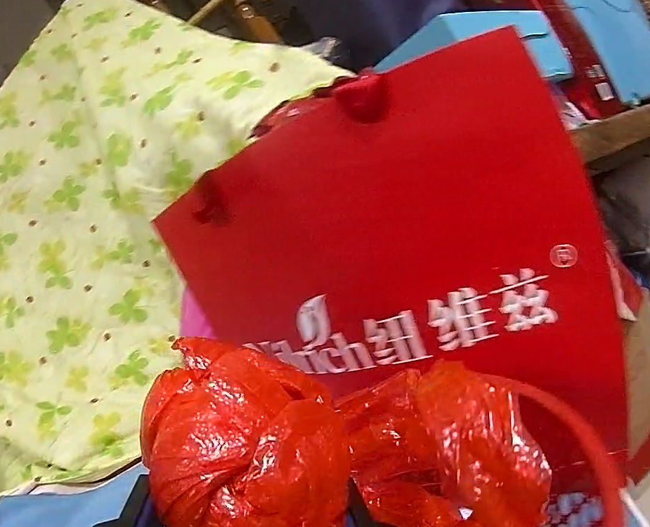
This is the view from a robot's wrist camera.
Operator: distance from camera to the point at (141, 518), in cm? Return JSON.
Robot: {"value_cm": 7.9}
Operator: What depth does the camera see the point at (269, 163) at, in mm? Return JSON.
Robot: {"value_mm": 268}
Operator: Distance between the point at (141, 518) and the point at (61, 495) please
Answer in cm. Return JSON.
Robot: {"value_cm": 87.7}
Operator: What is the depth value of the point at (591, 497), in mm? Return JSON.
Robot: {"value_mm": 153}
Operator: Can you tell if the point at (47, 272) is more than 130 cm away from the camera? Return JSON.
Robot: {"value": false}
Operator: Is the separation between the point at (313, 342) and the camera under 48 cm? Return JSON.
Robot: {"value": true}
